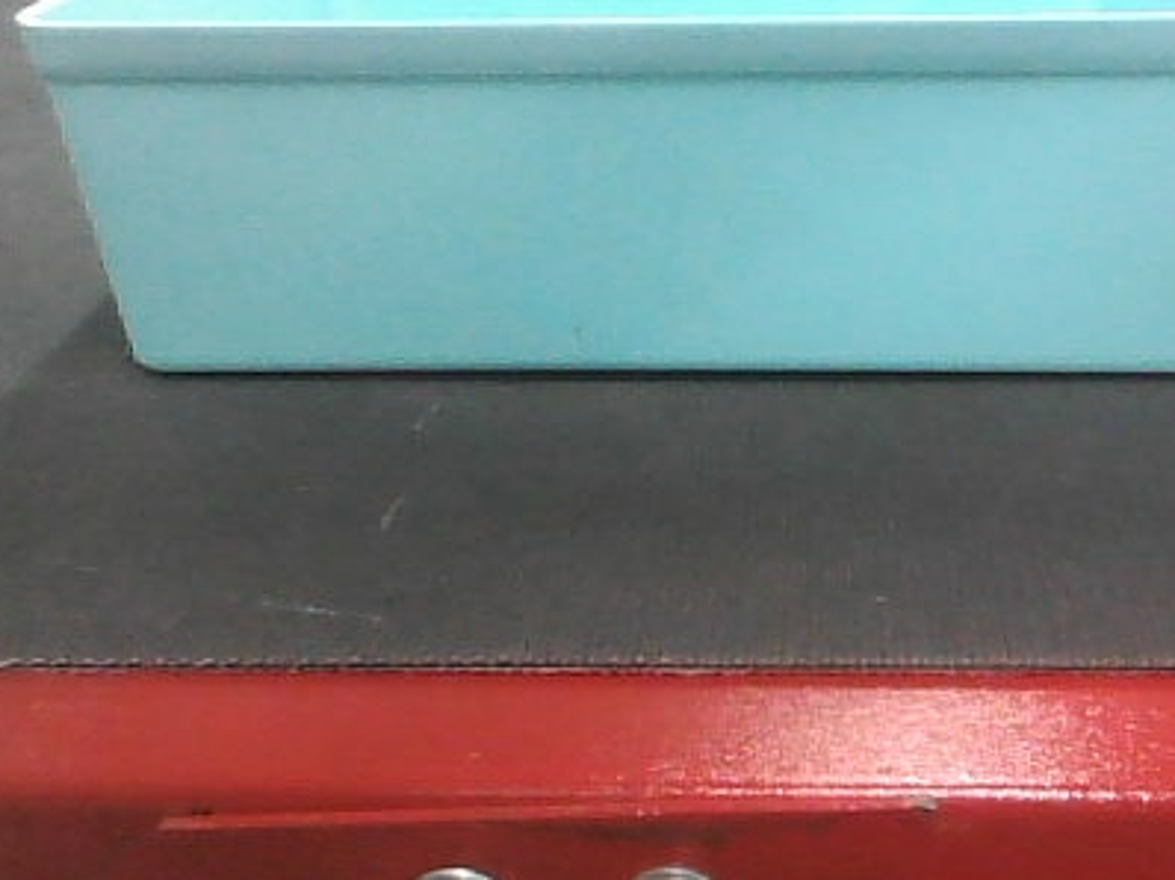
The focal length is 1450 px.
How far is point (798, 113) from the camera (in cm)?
36.3
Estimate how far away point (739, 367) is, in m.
0.393
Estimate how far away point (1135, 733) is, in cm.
27.0
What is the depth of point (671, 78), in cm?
35.8
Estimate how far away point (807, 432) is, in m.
0.374
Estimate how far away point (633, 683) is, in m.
0.285
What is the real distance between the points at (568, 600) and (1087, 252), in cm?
16.0
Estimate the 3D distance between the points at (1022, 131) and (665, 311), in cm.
10.5
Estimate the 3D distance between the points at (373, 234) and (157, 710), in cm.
13.8
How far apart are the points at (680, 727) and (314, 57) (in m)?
0.186
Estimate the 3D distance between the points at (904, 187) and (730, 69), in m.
0.054
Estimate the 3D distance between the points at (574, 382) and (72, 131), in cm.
14.2
